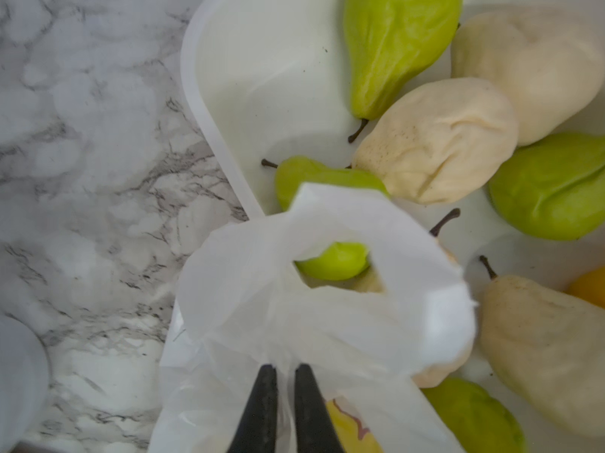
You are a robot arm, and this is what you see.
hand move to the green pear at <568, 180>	Right 17.1 cm / up 4.5 cm / forward 8.6 cm
